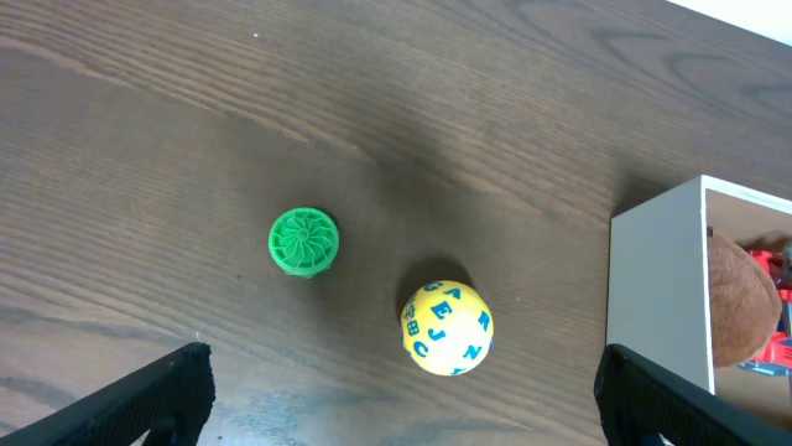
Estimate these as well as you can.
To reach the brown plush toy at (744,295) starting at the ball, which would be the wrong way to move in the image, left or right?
Left
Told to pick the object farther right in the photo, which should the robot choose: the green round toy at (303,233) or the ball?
The ball
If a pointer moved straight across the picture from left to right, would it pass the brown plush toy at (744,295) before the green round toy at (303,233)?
No
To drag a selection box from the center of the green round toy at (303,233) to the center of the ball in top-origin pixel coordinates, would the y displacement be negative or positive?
Positive
